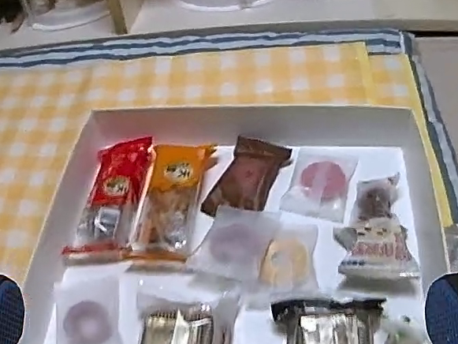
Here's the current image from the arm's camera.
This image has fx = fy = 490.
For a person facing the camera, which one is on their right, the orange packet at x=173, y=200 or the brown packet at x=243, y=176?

The orange packet

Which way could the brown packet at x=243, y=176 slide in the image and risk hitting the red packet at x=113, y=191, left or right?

Left

